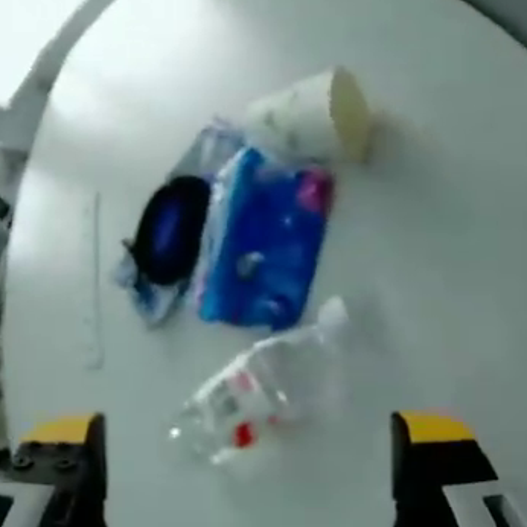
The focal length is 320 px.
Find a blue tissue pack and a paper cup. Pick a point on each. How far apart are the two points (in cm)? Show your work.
Blue tissue pack: pixel (270, 207), depth ≈ 23.0 cm
Paper cup: pixel (317, 119), depth ≈ 18.8 cm
Offset in the image plane ≈ 5.9 cm
Depth offset = 23.0 − 18.8 = 4.2 cm
Distance = √(offset in the image plane² + depth offset²) = √(5.9² + 4.2²) = 7.2 cm
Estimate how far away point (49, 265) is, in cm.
55.6
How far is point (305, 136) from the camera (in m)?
0.201
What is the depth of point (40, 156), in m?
0.874
